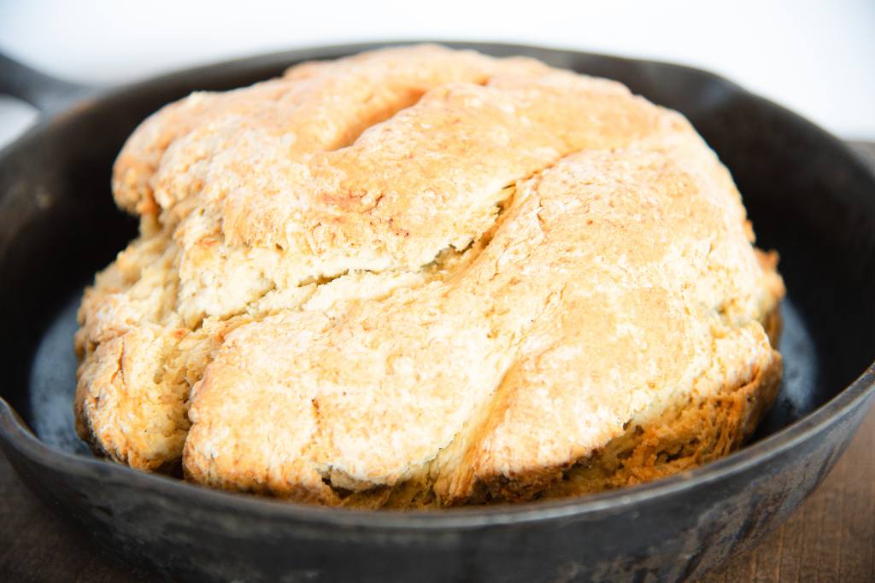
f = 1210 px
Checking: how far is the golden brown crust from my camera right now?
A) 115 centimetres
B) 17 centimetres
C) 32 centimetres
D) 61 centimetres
C
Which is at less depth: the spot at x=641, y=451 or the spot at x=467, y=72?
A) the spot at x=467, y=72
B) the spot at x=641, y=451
B
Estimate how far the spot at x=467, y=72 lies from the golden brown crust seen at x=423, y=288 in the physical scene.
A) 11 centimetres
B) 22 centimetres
A
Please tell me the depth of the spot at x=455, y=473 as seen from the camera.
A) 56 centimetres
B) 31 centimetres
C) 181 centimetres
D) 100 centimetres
B
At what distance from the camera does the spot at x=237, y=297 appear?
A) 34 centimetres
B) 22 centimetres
A
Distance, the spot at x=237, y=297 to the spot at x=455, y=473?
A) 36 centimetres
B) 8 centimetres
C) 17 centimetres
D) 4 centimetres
B
